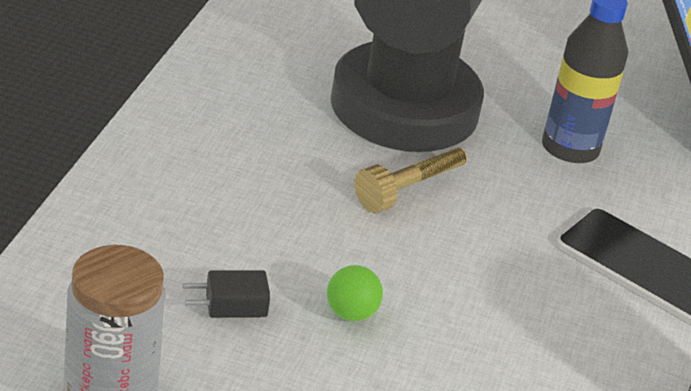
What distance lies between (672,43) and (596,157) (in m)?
0.24

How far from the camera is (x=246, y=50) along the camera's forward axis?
5.022 ft

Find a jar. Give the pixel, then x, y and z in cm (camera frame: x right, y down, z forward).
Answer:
(114, 321), at (-15.1, 8.2, 107.5)

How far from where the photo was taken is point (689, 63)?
142.3cm

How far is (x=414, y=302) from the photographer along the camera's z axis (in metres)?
1.28

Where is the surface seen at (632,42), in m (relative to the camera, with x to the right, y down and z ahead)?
(0.286, -0.152, 1.636)

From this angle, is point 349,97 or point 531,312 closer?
point 531,312

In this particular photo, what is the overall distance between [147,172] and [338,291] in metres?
0.23

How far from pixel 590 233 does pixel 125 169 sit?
0.39m

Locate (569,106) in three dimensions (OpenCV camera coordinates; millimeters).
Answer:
(195, -78, 1426)

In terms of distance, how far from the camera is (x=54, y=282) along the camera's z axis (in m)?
1.24

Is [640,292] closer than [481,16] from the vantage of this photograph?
Yes

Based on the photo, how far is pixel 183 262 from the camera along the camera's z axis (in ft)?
4.20

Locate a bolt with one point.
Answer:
(386, 184)

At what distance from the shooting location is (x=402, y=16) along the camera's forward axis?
1.37 meters

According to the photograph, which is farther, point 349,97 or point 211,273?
point 349,97

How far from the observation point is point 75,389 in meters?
1.12

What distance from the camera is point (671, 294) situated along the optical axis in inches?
51.82

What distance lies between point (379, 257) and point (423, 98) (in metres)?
0.18
